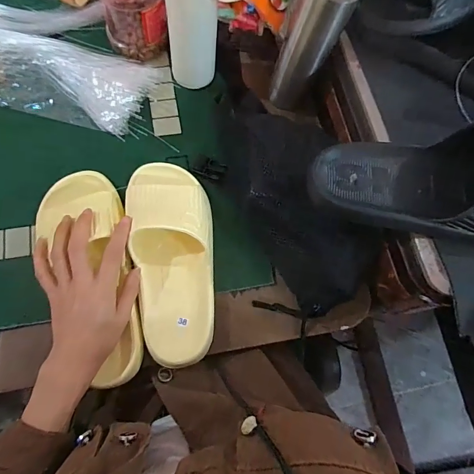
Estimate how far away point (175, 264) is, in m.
0.39
